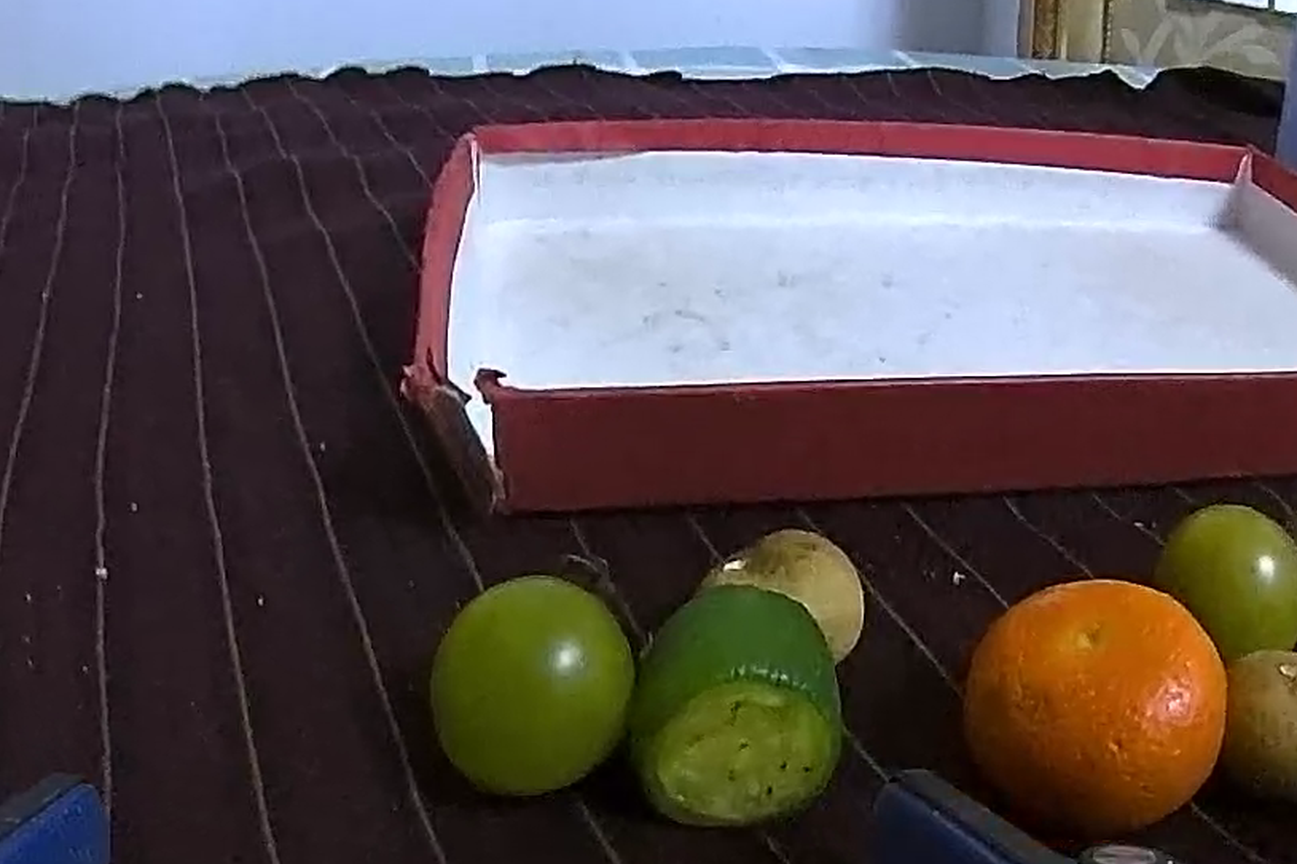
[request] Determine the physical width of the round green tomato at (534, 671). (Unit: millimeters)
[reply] Around 30 mm
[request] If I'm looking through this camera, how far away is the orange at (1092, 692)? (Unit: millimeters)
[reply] Around 160 mm
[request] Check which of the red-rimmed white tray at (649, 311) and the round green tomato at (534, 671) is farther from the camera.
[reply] The red-rimmed white tray
